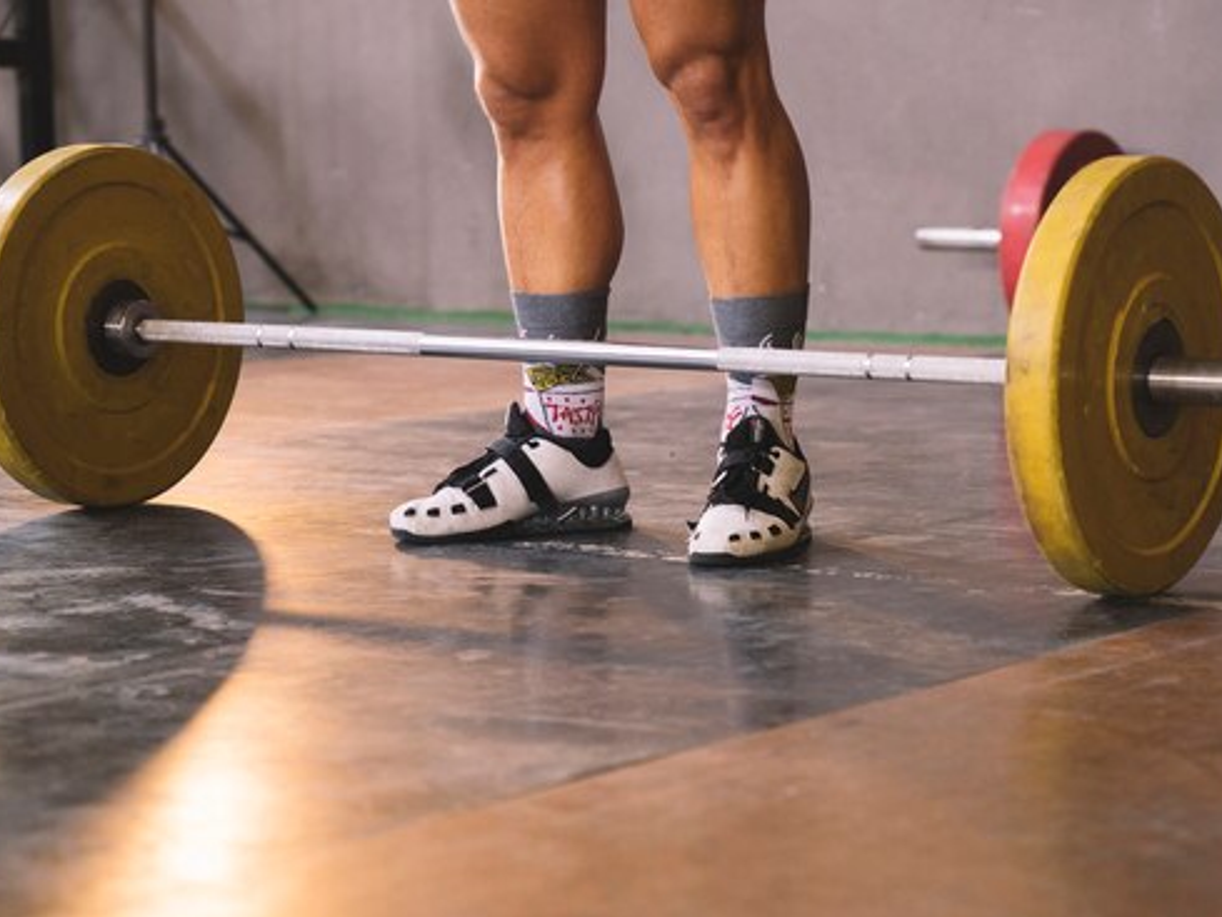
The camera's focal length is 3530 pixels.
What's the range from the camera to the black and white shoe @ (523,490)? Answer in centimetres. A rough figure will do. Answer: about 402 cm
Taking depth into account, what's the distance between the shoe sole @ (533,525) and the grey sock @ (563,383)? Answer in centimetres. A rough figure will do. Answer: about 17 cm
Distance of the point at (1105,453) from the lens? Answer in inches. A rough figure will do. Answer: about 138 in
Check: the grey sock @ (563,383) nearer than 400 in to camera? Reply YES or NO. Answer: YES
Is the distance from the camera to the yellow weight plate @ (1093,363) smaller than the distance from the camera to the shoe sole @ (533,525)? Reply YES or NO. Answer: YES
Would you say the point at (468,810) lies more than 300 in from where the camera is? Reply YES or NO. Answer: NO
